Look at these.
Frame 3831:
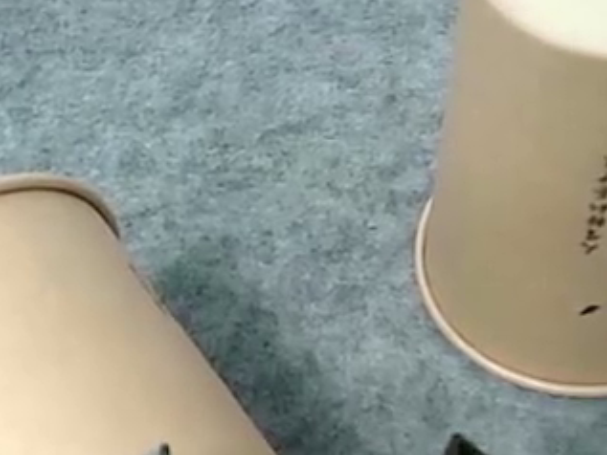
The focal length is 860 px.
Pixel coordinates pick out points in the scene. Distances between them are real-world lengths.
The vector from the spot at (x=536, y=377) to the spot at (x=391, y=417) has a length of 0.04 m.
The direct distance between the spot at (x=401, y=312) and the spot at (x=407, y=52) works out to 0.09 m.
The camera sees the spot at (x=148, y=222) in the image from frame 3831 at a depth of 0.25 m.
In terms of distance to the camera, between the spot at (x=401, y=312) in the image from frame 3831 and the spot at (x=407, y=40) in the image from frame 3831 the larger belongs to the spot at (x=407, y=40) in the image from frame 3831.
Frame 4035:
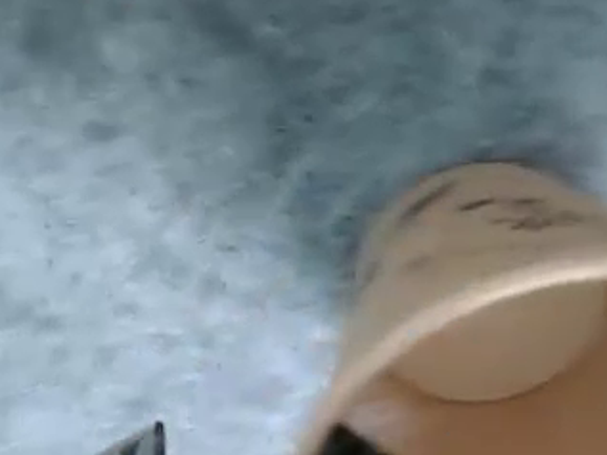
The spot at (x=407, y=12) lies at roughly 0.18 m from the camera.
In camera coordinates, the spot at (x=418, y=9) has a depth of 0.18 m.
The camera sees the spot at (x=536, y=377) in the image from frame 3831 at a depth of 0.21 m.
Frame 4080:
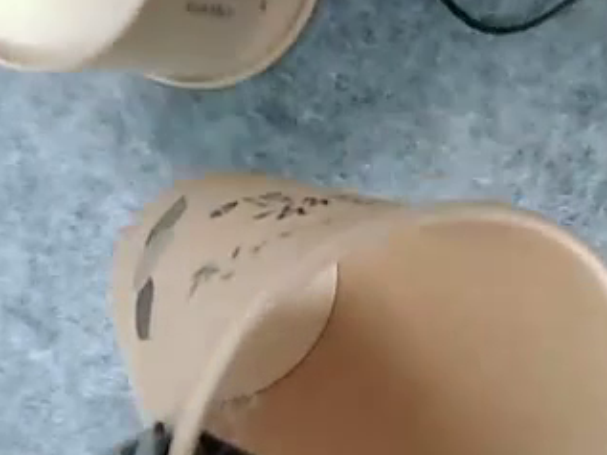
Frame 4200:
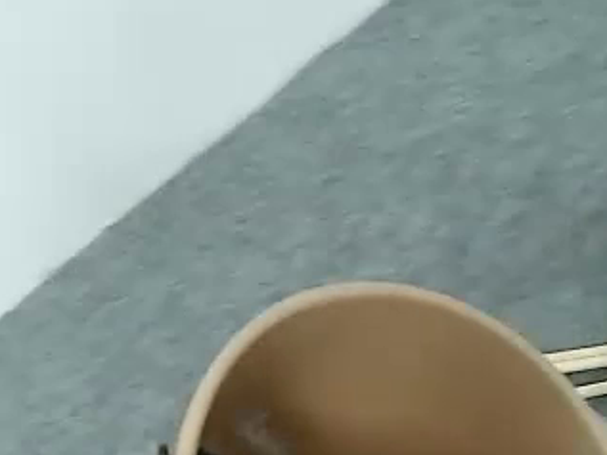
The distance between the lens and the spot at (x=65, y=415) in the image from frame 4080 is 0.31 m.
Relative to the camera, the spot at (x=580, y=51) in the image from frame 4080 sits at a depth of 0.23 m.
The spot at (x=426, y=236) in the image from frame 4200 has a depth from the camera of 0.51 m.
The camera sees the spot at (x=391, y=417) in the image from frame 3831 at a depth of 0.21 m.
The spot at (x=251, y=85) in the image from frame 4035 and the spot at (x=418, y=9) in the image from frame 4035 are 0.04 m apart.
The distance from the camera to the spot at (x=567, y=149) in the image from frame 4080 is 0.24 m.
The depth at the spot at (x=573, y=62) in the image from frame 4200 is 0.57 m.
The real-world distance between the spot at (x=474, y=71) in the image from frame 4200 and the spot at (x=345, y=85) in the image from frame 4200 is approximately 0.09 m.
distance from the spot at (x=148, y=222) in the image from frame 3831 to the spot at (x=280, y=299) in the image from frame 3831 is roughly 0.05 m
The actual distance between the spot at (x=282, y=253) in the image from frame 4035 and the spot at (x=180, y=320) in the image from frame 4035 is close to 0.03 m.
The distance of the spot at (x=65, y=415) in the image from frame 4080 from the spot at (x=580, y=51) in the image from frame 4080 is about 0.21 m.
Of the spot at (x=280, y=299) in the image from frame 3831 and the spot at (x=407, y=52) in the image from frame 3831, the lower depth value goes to the spot at (x=280, y=299) in the image from frame 3831.
